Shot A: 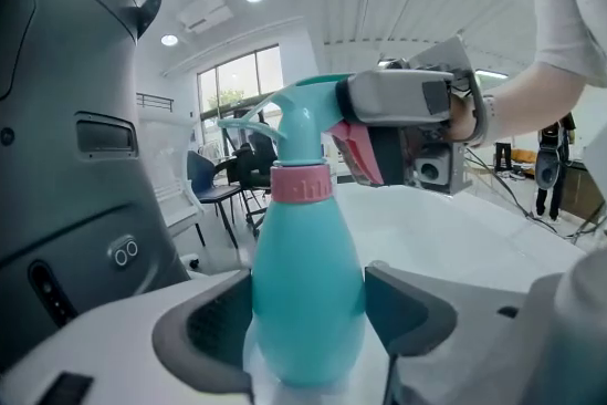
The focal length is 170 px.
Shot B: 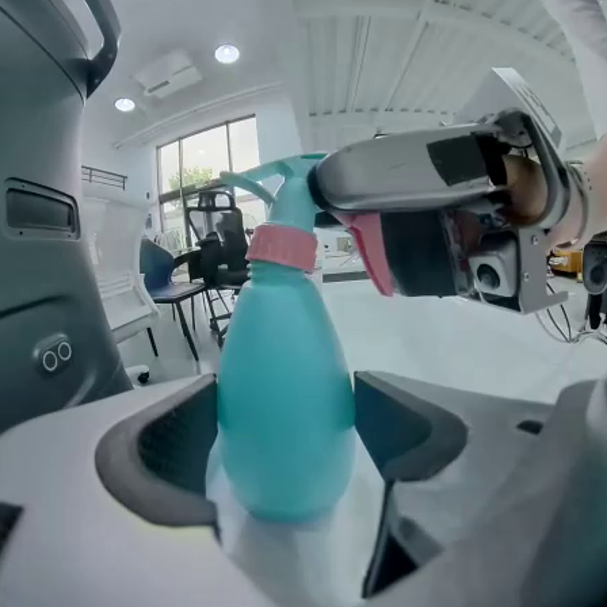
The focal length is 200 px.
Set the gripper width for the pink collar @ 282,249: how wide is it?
0.7 inches wide.
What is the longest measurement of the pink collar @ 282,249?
around 1.3 inches
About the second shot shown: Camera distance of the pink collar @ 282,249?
It's roughly 3.7 inches from the lens.
